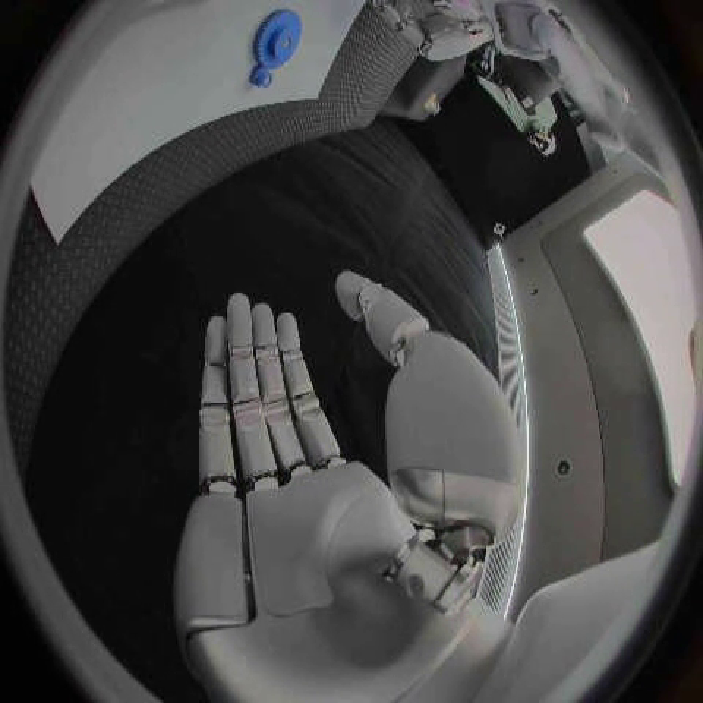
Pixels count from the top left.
the surface at (504,245) depth value (mm):
1798
lens-to-surface at (432,252) distance (mm):
1171
distance camera to the surface at (404,216) (mm):
1079
